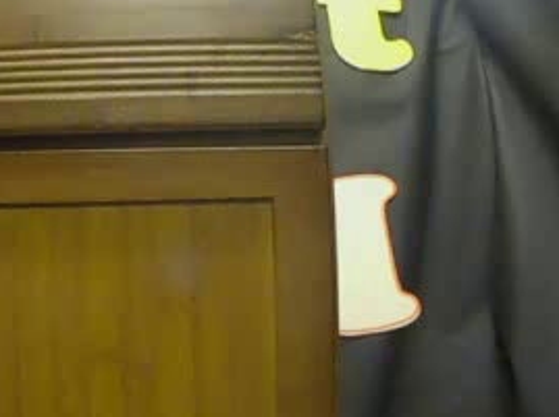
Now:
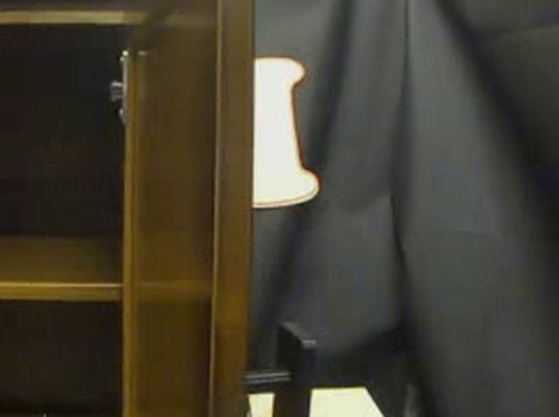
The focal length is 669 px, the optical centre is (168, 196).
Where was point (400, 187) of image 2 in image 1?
[500, 300]
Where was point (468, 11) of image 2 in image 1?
[558, 107]
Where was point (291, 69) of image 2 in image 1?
[382, 186]
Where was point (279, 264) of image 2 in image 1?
[378, 387]
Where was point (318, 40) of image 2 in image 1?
[405, 151]
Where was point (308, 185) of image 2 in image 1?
[408, 308]
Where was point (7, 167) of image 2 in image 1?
hidden
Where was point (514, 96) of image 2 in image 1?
out of view
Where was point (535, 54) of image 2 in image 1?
out of view
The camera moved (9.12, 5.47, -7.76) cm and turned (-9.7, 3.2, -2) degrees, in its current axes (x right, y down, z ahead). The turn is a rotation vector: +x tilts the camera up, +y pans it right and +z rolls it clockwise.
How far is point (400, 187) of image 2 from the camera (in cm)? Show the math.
Same point in image 1: (500, 300)
Lens distortion: too large to triangulate
Depth ≈ 128.0 cm
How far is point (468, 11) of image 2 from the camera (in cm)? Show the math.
Same point in image 1: (558, 107)
Lens distortion: too large to triangulate
Depth ≈ 108.5 cm
